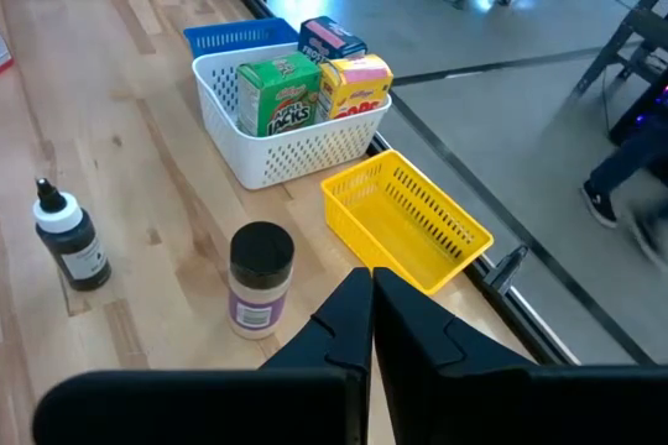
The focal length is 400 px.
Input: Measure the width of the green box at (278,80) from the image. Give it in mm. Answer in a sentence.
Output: My estimate is 80 mm.
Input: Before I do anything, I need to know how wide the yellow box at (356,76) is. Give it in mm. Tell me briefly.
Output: Somewhere near 81 mm.
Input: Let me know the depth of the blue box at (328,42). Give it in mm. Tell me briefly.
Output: Around 435 mm.
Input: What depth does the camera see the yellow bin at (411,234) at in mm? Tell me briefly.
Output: 454 mm from the camera.
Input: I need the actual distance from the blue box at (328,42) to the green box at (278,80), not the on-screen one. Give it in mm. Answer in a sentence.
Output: The distance is about 97 mm.
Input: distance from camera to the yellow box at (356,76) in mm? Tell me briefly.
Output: 412 mm, roughly.
